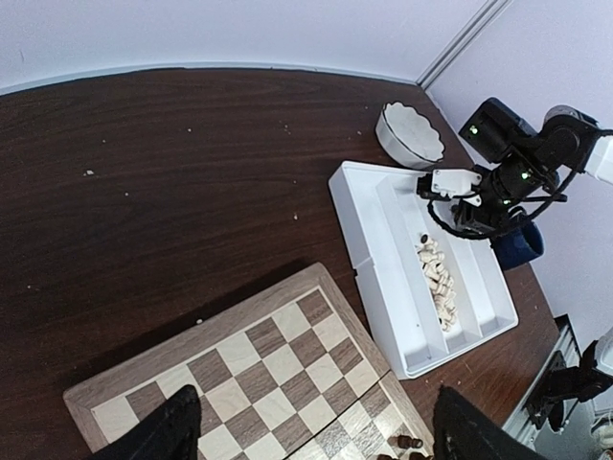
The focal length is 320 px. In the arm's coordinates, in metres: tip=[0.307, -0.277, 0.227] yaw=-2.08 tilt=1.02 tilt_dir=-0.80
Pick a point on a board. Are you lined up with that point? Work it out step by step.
Board: pixel (280, 364)
Spot straight below the gripper: (222, 404)
Error right in the image ≈ 0.050 m
Error up in the image ≈ 0.042 m
Image right, in the arm's axes = (cos(yaw), sin(yaw)) = (cos(-2.08), sin(-2.08)) = (-0.487, -0.873)
Image up, in the arm's axes = (-sin(yaw), cos(yaw)) = (0.873, -0.487)
Move = error right × image right + error up × image up = 0.050 × (-0.487, -0.873) + 0.042 × (0.873, -0.487) = (0.012, -0.064) m
New position = tip + move = (0.307, -0.277) + (0.012, -0.064) = (0.319, -0.341) m
Length of the move = √(0.012² + (-0.064)²) = 0.065 m
Lined up (within 0.02 m)? 0.065 ≥ 0.02, so no
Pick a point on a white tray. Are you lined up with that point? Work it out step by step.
White tray: pixel (384, 218)
Spot straight below the gripper: (222, 404)
Error right in the image ≈ 0.198 m
Error up in the image ≈ 0.255 m
Image right, in the arm's axes = (cos(yaw), sin(yaw)) = (cos(-2.08), sin(-2.08)) = (-0.487, -0.873)
Image up, in the arm's axes = (-sin(yaw), cos(yaw)) = (0.873, -0.487)
Move = error right × image right + error up × image up = 0.198 × (-0.487, -0.873) + 0.255 × (0.873, -0.487) = (0.126, -0.297) m
New position = tip + move = (0.307, -0.277) + (0.126, -0.297) = (0.433, -0.574) m
Length of the move = √(0.126² + (-0.297)²) = 0.323 m
Lined up (within 0.02 m)? 0.323 ≥ 0.02, so no
